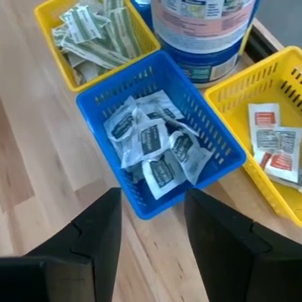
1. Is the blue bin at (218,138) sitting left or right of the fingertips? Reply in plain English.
With respect to the fingers, the blue bin at (218,138) is located on the right.
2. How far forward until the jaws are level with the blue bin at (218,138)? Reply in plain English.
Moving straight along its axis, the tool tip reaches the level of the blue bin at (218,138) after 6.3 inches.
